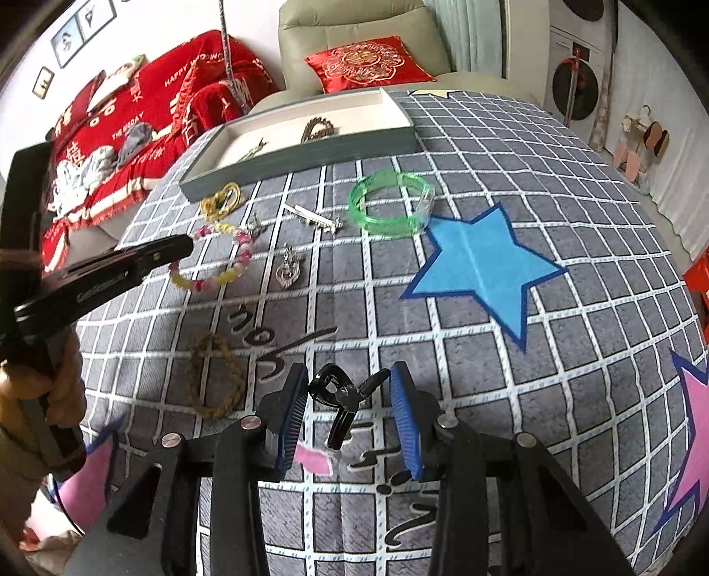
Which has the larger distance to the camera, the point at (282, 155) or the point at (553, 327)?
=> point at (282, 155)
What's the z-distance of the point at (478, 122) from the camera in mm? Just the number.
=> 308
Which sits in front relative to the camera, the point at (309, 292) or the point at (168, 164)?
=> point at (309, 292)
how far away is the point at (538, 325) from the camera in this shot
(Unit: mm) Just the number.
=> 147
